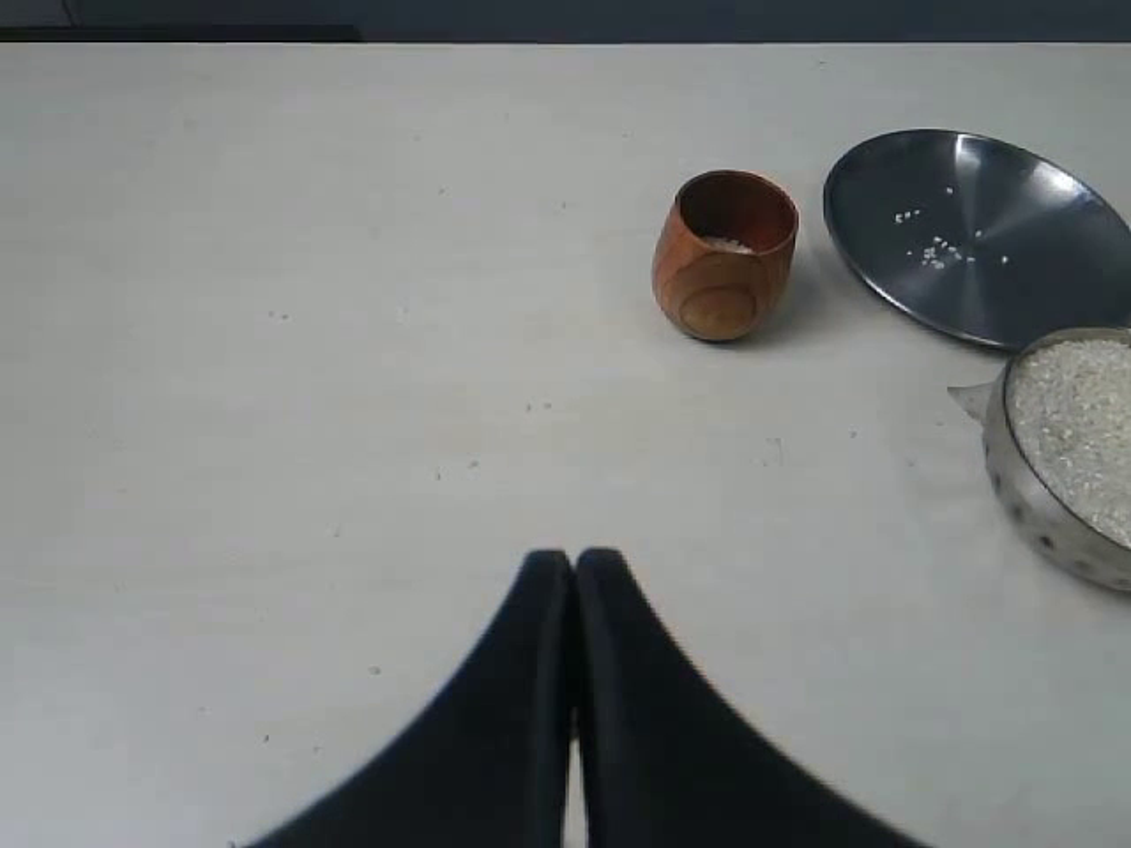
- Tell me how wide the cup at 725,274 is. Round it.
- 7cm.
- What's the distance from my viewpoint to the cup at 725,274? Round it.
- 45cm.
